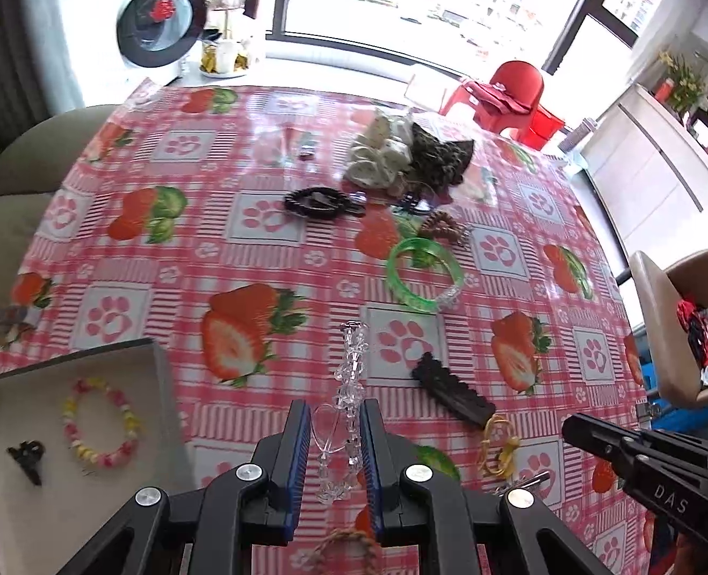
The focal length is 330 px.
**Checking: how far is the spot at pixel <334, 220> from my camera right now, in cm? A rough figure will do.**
The camera is 33 centimetres from the spot at pixel <334, 220>.

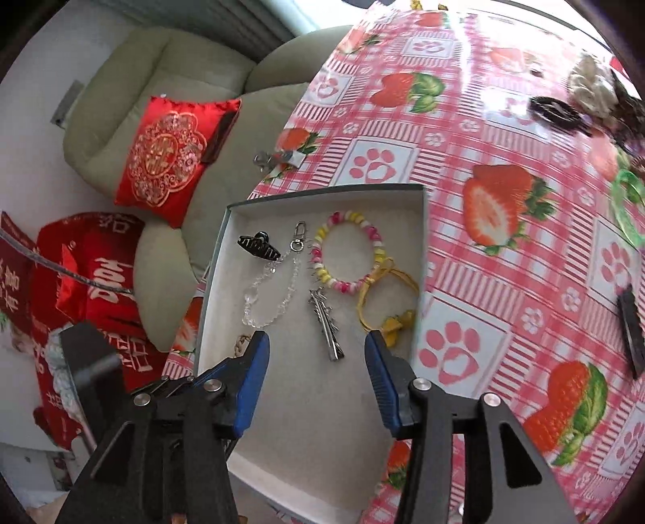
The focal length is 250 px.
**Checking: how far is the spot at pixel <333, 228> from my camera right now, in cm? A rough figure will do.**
The camera is 22 centimetres from the spot at pixel <333, 228>.

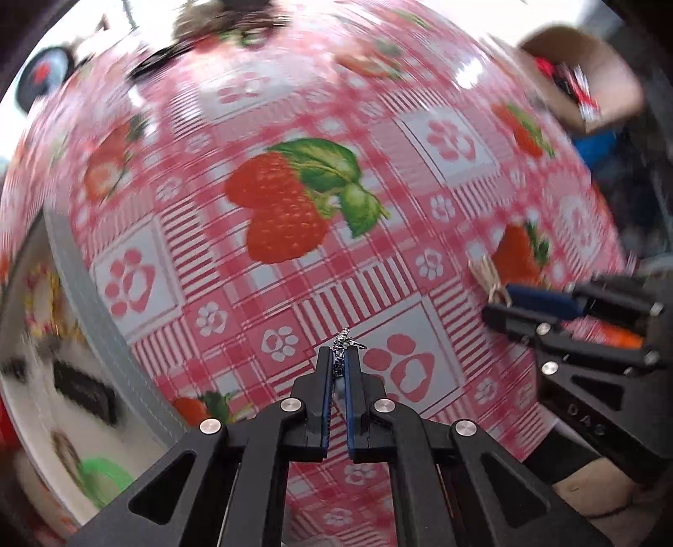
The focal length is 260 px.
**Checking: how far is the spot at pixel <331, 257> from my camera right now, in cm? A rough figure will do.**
The camera is 14 centimetres from the spot at pixel <331, 257>.

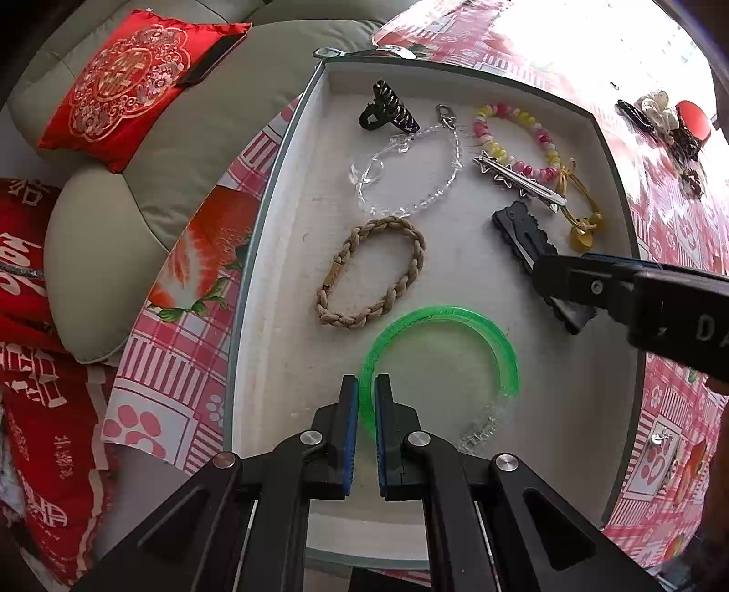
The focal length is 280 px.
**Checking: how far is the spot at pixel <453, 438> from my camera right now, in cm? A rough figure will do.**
The camera is 13 centimetres from the spot at pixel <453, 438>.

